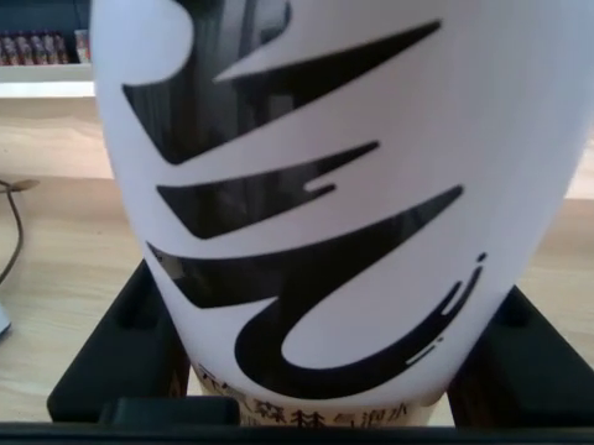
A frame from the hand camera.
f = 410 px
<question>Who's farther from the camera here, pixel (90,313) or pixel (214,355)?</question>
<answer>Pixel (90,313)</answer>
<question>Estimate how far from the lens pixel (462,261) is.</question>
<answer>About 6.0 centimetres</answer>
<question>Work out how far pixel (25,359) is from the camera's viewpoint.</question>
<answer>About 32.1 centimetres</answer>
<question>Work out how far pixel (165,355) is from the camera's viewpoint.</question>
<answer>About 7.4 centimetres</answer>
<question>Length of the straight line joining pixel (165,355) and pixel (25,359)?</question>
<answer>About 32.8 centimetres</answer>
